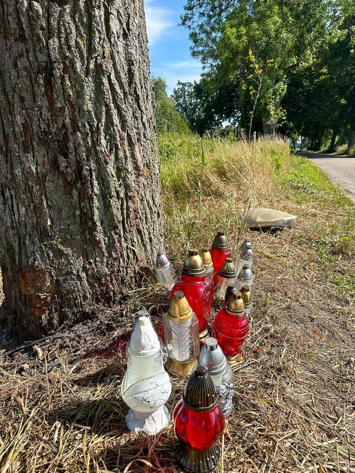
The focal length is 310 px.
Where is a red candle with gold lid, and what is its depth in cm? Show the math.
Position in the image: (197, 289)
Endpoints: (189, 250), (205, 337)
Span in the image = √((205 - 189)² + (337 - 250)²) = 88 px
True span ≈ 27.3 cm
Depth = focal length · true span / span in the image = 310 · 27.3 / 88 = 96.2 cm
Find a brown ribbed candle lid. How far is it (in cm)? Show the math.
Position in the image: (200, 390)
Endpoints: (198, 365), (201, 410)
Span in the image = √((201 - 198)² + (410 - 365)²) = 45 px
True span ≈ 9.1 cm
Depth = focal length · true span / span in the image = 310 · 9.1 / 45 = 62.7 cm
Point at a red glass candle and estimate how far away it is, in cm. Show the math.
Position in the image: (198, 423)
Endpoints: (197, 470), (199, 365)
Span in the image = √((199 - 197)² + (470 - 365)²) = 105 px
True span ≈ 22.0 cm
Depth = focal length · true span / span in the image = 310 · 22.0 / 105 = 65.0 cm
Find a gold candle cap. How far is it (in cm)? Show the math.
Position in the image: (179, 308)
Endpoints: (177, 291), (180, 321)
Span in the image = √((180 - 177)² + (321 - 291)²) = 30 px
True span ≈ 7.9 cm
Depth = focal length · true span / span in the image = 310 · 7.9 / 30 = 81.6 cm
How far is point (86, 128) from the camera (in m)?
0.93
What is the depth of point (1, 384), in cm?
89.5
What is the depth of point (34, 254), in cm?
97.3
